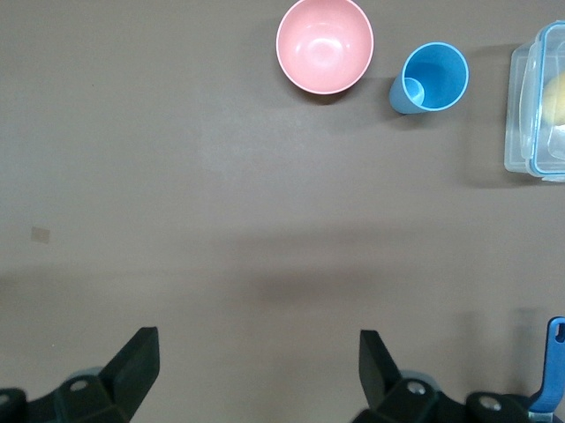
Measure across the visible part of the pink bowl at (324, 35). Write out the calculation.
Physical size ≈ 13.4 cm
Opposite edges: (276, 47), (372, 47)
Apparent size = 372 - 276 = 96 px
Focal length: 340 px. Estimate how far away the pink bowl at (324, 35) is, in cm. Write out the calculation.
Depth = focal length · physical size / apparent size = 340 · 13.4 / 96 = 47.5 cm
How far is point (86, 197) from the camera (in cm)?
55.5
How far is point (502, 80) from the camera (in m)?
0.524
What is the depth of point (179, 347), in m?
0.582
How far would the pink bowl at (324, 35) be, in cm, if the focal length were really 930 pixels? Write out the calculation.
Depth = focal length · physical size / apparent size = 930 · 13.4 / 96 = 129.8 cm
